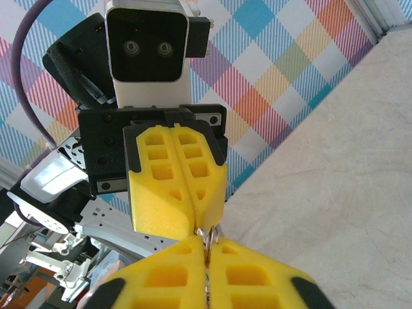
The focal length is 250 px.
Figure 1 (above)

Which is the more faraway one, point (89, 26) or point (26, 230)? Probably point (26, 230).
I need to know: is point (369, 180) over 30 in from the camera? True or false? false
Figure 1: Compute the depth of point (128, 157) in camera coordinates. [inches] 4.9 in.
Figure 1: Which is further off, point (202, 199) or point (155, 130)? It's point (155, 130).
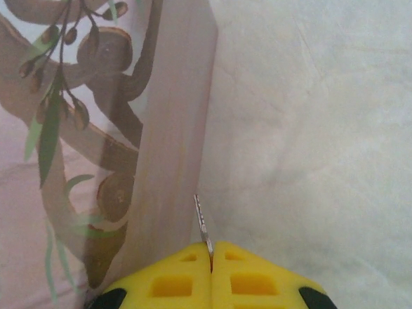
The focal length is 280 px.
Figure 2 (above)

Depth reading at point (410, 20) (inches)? 5.0 in from the camera.
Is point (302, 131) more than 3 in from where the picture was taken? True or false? true
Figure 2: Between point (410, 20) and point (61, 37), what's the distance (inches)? Best guess: 5.8 in.
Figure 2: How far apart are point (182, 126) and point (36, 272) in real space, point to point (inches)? Straight line: 2.8 in.
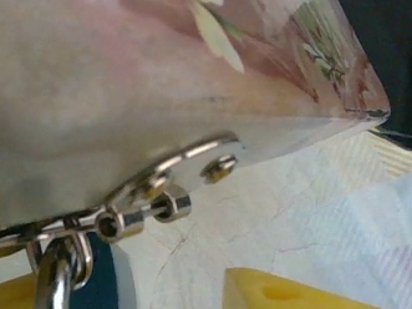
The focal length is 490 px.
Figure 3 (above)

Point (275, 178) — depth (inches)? Around 11.7 in.
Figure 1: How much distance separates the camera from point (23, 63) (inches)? Looks like 24.5 in.
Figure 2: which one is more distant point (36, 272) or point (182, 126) Probably point (182, 126).
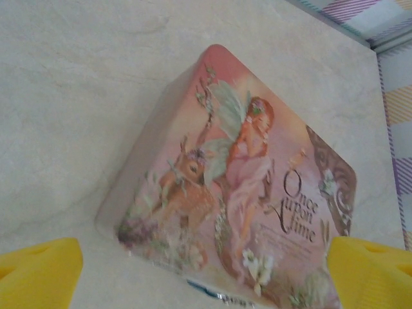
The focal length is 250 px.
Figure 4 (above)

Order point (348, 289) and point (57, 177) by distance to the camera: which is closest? Point (348, 289) is closer.
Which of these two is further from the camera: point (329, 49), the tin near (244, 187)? Point (329, 49) lies farther out.
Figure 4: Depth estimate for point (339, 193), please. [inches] Close to 11.1 in.
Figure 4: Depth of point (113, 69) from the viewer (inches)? Somewhere near 9.7 in.
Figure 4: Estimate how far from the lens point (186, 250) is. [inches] About 6.7 in.
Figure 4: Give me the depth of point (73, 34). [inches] Around 9.1 in.
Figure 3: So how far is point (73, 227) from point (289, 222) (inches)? The distance is about 8.7 in.
